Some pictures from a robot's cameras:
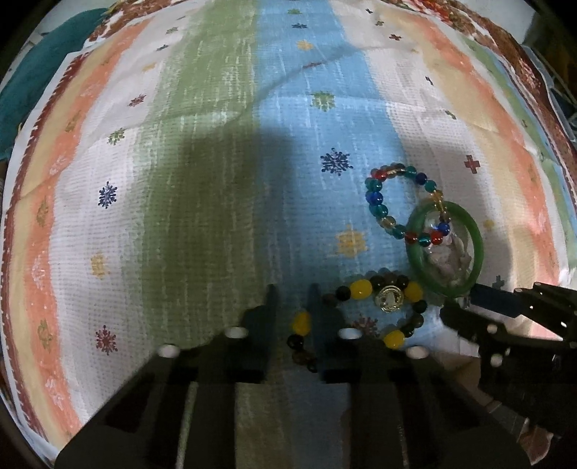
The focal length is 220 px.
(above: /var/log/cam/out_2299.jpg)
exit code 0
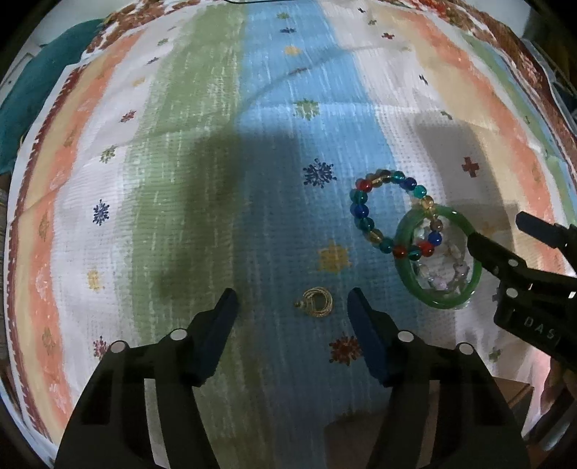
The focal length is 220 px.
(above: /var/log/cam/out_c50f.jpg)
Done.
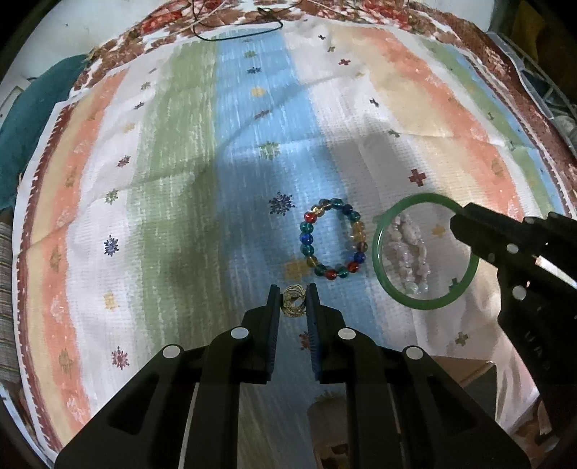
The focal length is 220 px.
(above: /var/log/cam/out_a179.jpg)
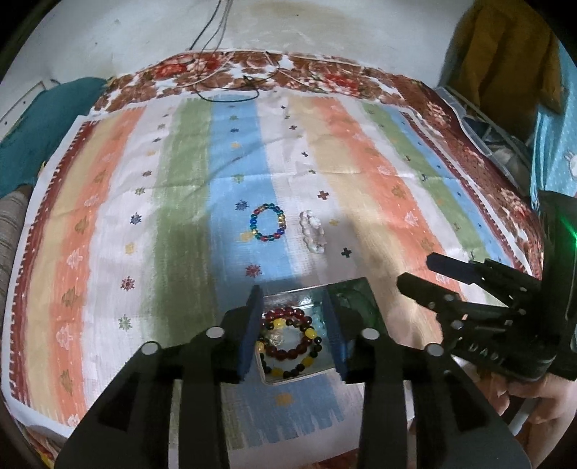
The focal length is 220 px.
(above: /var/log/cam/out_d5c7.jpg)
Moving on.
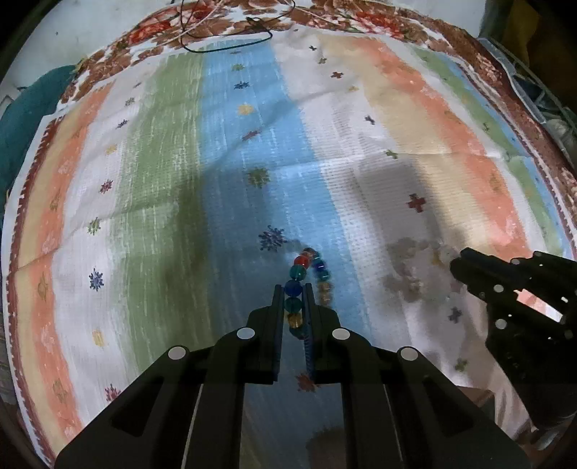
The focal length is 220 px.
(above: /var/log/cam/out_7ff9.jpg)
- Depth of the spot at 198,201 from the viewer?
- 18.8 cm.
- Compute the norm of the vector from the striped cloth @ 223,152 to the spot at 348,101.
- 16.7 cm.
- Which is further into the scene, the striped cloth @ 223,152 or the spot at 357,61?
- The spot at 357,61.
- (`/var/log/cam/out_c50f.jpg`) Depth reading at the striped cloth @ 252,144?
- 15.2 cm.
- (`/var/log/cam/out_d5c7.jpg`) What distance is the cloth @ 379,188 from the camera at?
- 43.4 cm.
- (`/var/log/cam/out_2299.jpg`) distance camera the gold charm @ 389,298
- 13.0 cm.
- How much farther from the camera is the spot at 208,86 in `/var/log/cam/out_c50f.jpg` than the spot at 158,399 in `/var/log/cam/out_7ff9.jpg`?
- 12.8 cm.
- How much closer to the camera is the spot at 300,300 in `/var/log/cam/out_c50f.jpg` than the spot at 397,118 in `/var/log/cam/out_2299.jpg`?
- 3.1 cm.
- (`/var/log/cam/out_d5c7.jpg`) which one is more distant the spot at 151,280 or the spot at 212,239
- The spot at 212,239.
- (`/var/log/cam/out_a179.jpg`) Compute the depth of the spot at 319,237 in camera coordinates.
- 18.4 cm.
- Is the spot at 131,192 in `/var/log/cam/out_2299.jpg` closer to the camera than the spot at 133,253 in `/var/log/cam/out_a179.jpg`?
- Yes.
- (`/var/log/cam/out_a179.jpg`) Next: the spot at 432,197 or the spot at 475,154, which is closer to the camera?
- The spot at 432,197.
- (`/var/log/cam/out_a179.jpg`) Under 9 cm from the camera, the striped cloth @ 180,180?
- No.
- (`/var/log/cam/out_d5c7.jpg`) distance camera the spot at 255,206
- 35.8 cm.
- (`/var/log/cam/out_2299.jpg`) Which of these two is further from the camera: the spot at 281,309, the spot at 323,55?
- The spot at 323,55.
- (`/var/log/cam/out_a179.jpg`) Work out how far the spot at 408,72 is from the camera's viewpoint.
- 27.3 cm.
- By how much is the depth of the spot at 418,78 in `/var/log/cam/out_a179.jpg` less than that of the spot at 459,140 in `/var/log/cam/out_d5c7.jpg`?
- 48.7 cm.
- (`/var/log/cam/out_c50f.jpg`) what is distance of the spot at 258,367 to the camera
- 11.6 cm.
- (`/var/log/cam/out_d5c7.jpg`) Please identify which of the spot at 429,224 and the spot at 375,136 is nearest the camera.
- The spot at 429,224.
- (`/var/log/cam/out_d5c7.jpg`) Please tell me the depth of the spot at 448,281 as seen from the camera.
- 33.9 cm.
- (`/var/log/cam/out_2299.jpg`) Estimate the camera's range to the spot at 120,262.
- 12.3 cm.
